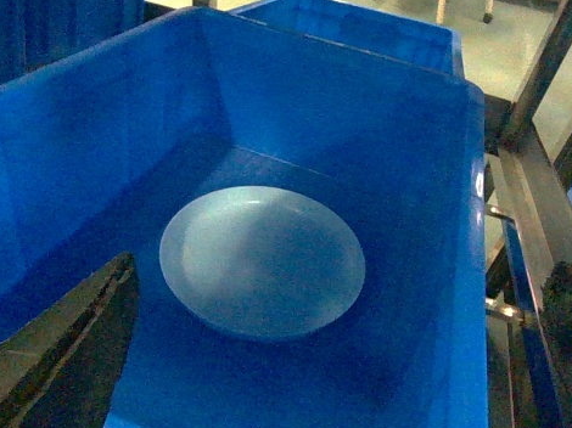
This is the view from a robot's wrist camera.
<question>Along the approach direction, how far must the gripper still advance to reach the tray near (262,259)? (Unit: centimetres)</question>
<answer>27.7 centimetres.</answer>
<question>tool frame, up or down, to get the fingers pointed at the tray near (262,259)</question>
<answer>Down.</answer>
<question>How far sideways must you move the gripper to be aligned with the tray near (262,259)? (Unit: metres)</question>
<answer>0.045 metres left.</answer>
